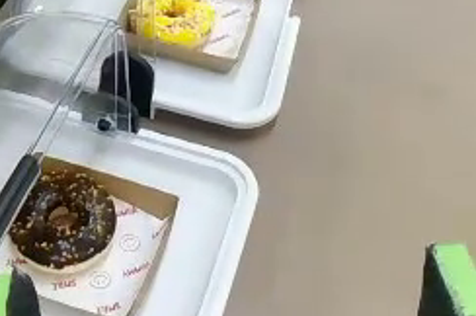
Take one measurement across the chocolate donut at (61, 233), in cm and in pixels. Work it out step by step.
Actual size: about 8.8 cm
Edge pixels: (41, 267), (93, 180)
Size in pixels = sqrt((93 - 41)^2 + (267 - 180)^2) = 101 px
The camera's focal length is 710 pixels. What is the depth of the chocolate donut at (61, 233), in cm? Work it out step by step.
Depth = focal length * actual size / size in pixels = 710 * 8.8 / 101 = 61.9 cm
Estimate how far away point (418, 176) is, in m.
0.685
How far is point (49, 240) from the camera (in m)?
0.574
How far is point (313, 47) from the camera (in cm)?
80.9
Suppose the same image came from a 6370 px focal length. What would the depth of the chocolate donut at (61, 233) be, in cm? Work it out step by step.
Depth = focal length * actual size / size in pixels = 6370 * 8.8 / 101 = 555.0 cm
